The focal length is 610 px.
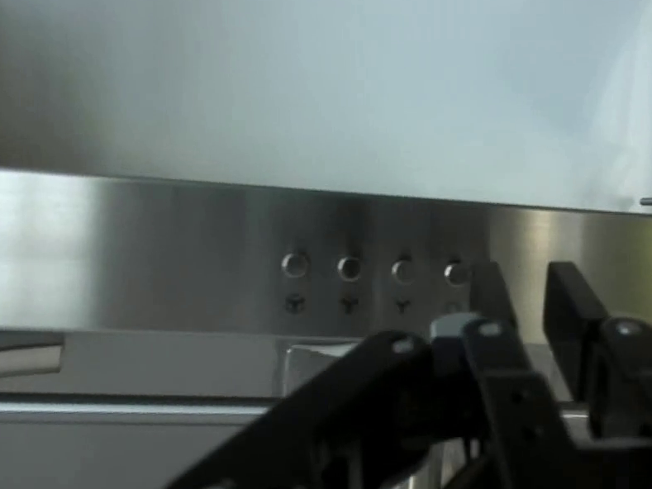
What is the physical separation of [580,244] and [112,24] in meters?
0.614

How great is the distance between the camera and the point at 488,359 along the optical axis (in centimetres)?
11.2

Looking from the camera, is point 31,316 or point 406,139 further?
point 406,139

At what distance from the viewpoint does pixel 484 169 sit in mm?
680

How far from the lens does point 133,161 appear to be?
683mm

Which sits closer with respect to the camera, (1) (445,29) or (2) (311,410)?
(2) (311,410)

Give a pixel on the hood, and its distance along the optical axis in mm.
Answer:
[387,224], 198 mm

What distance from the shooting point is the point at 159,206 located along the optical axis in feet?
0.641

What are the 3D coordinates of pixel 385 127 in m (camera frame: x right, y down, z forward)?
(0.068, -0.132, 0.680)

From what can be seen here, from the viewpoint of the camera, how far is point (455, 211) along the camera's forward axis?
0.198 m

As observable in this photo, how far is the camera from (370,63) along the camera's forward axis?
0.676 m

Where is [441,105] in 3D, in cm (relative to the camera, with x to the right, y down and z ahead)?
(13.2, -15.9, 67.8)

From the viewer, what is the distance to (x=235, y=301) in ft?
0.644

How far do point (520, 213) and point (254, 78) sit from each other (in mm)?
527

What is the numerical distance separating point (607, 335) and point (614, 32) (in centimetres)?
67.5

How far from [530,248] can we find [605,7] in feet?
1.980

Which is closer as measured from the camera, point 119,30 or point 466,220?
point 466,220

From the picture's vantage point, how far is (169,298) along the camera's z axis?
0.196 m
